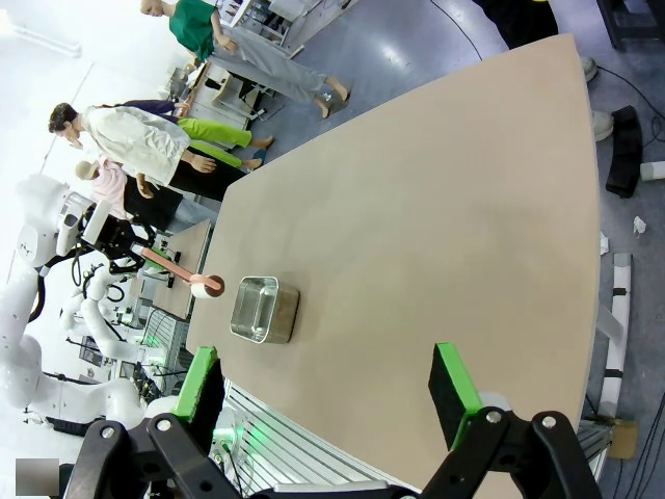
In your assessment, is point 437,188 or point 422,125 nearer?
point 437,188

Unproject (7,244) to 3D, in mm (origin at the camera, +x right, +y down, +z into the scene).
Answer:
(-3767, -133, 3162)

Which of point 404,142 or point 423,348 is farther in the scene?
point 404,142

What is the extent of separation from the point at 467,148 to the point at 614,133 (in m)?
0.98

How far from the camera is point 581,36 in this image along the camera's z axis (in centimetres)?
116.3

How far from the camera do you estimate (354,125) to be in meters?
0.73

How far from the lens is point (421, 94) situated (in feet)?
1.94

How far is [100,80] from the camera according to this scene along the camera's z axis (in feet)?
12.34

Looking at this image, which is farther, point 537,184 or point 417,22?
point 417,22

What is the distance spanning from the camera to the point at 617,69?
3.321 feet

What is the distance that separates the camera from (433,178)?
51.7 cm

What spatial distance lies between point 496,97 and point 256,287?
0.60 m

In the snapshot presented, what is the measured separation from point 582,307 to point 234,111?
15.568 ft

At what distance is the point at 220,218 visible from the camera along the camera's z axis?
1.25m

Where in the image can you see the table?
(437, 198)

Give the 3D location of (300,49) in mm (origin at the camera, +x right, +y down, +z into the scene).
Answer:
(-371, -2297, 3741)

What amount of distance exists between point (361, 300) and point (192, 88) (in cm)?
410.3

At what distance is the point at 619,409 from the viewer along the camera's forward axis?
800mm
